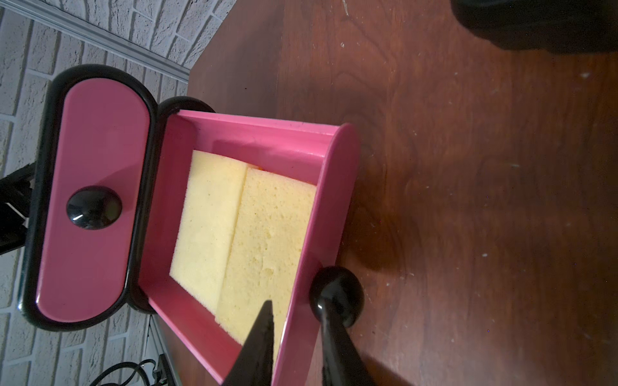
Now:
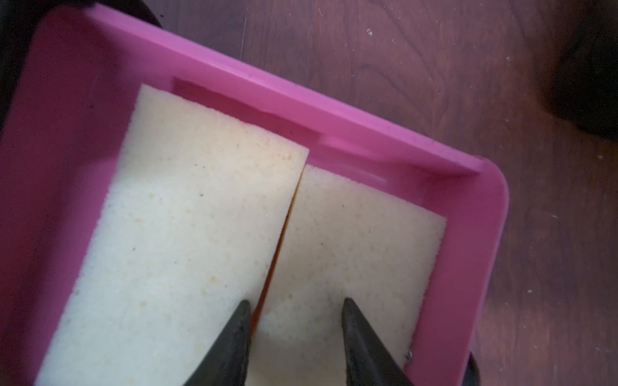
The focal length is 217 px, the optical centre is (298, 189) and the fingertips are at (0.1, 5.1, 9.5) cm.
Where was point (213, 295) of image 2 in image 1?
[212, 243]
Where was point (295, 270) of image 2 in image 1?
[244, 229]
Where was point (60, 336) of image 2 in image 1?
[174, 255]
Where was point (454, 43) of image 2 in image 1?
[405, 20]
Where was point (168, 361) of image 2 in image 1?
[200, 273]
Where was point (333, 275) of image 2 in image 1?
[261, 232]
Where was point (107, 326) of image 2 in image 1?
[184, 253]
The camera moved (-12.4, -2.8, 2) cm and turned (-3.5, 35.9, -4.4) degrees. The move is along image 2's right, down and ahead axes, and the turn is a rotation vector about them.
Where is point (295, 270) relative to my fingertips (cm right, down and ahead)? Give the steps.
Match in image 1: (244, 229)
Lens distortion: small
Without the rotation = (244, 229) rotated by (3.5, -35.9, 4.4) degrees = (38, 218)
Shift in x = 38 - 295 = -257 px
Pixels from centre = 38 - 298 = -260 px
Depth = (focal length * move right - pixels from centre * move ahead) / shift = (217 * (-12.4) - (-260) * 2) / (-257) = (-2690.8 - (-520)) / (-257) = -2170.8 / (-257) = 8.4 cm
Right of the camera: about -0.1 cm
Down from the camera: about 2.9 cm
From the fingertips = (right, down, depth) - fingertips = (-0.1, 2.9, 8.4) - (0.1, 5.1, 9.5) = (-0.2, -2.2, -1.1) cm
Between the fingers? no
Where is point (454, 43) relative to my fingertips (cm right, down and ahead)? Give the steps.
Match in image 1: (405, 20)
Lens distortion: small
Without the rotation = (405, 20) rotated by (3.5, -35.9, 4.4) degrees = (275, 21)
Shift in x = 275 - 454 = -179 px
Pixels from centre = 275 - 298 = -23 px
Depth = (focal length * move right - pixels from centre * move ahead) / shift = (217 * (-12.4) - (-23) * 2) / (-179) = (-2690.8 - (-46)) / (-179) = -2644.8 / (-179) = 14.8 cm
Right of the camera: about 10.8 cm
Down from the camera: about -9.4 cm
From the fingertips = (right, down, depth) - fingertips = (10.8, -9.4, 14.8) - (0.1, 5.1, 9.5) = (10.7, -14.5, 5.3) cm
Between the fingers? no
